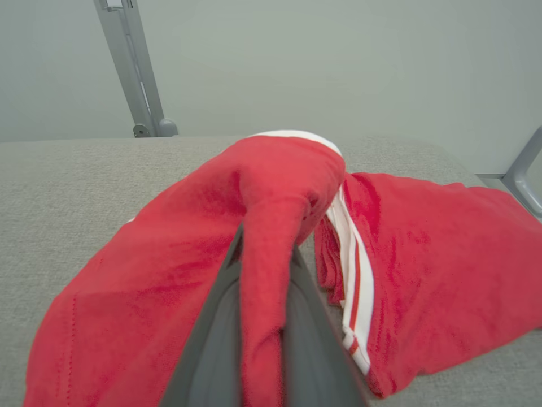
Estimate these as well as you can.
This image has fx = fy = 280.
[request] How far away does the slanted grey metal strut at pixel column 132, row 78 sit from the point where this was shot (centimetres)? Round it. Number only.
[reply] 52
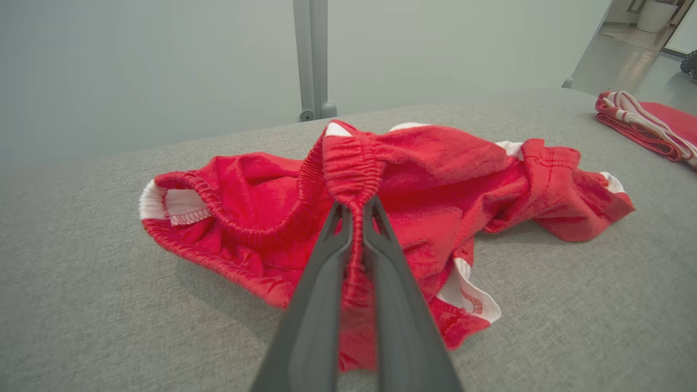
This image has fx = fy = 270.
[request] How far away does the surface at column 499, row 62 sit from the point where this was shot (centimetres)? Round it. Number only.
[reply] 72
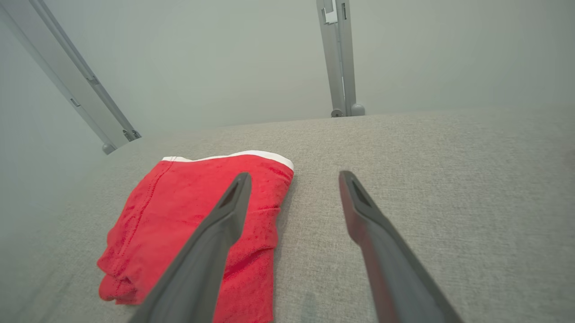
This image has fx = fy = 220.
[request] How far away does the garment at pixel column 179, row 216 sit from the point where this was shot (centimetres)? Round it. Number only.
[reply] 20
